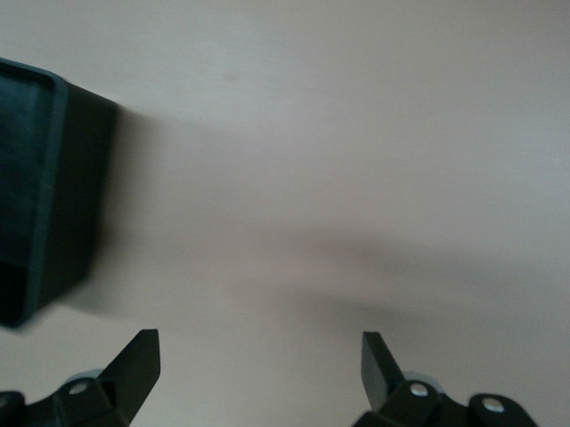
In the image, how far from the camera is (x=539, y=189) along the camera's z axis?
1.159 feet

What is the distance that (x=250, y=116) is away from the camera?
37.0cm

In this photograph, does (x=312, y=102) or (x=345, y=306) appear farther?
(x=345, y=306)

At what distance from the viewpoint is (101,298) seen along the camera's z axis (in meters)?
0.415

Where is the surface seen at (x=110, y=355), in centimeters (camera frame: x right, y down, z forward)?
(-21.9, 17.5, 42.4)

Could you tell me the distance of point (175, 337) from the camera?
413mm

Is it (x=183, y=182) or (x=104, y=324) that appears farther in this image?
(x=104, y=324)

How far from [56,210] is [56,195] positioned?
15 millimetres

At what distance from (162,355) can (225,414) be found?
0.349ft

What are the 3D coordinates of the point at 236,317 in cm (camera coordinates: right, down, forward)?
(-5.9, 12.0, 40.3)

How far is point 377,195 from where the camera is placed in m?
0.370

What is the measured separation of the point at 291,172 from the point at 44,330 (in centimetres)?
36.7

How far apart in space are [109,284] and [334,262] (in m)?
0.268

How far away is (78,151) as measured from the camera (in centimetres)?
31.9

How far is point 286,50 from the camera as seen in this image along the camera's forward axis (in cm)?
35.8

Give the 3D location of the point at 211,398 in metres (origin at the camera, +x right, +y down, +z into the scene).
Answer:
(-0.093, 0.225, 0.420)

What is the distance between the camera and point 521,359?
379 mm

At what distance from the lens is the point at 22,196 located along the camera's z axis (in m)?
0.391

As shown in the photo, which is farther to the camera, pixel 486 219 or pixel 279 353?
pixel 279 353

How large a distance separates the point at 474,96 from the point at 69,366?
1.862 ft

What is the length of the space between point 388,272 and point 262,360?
0.593 ft
